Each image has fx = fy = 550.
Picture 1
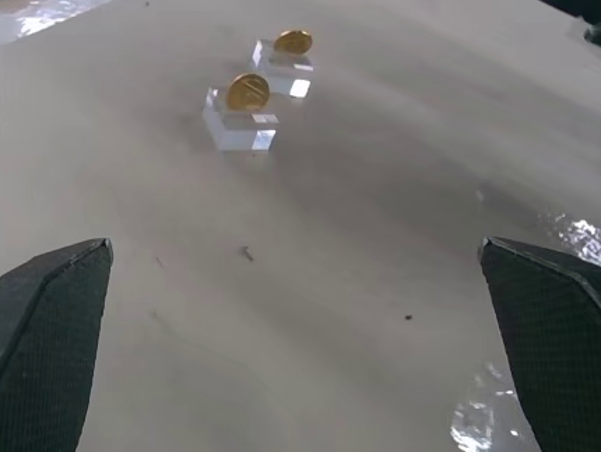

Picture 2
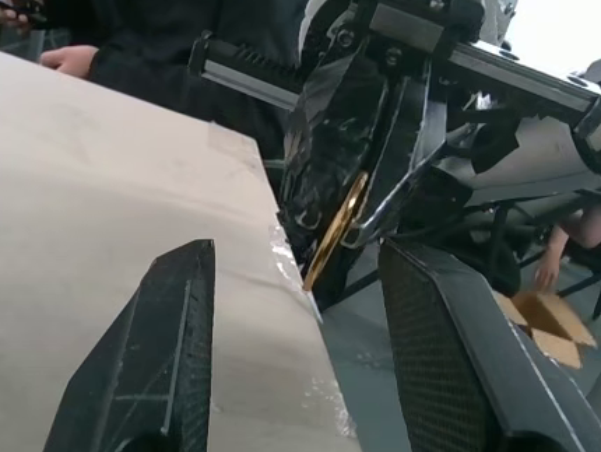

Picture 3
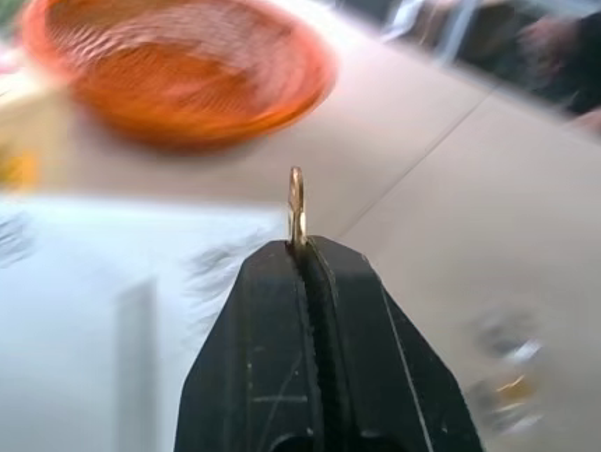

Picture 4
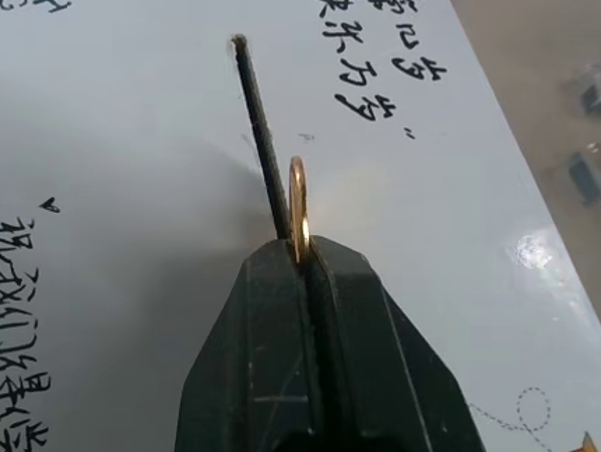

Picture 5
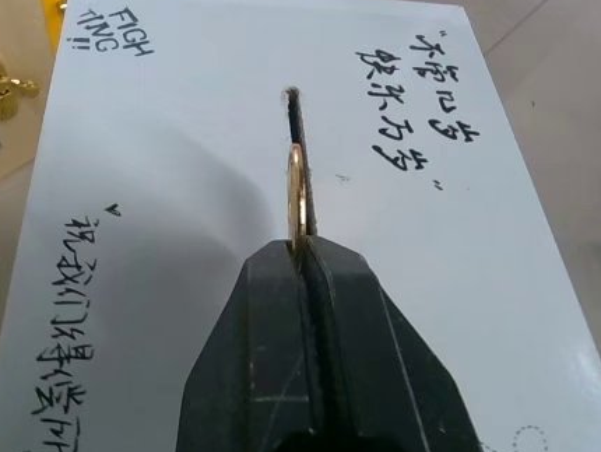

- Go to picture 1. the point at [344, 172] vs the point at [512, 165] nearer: The point at [344, 172]
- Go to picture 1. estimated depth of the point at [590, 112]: 459 mm
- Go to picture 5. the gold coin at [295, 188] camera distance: 118 mm
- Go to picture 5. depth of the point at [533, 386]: 115 mm
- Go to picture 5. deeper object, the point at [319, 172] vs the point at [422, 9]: The point at [422, 9]
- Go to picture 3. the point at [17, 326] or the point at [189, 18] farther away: The point at [189, 18]
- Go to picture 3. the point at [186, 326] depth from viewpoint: 173 mm
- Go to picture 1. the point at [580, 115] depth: 447 mm
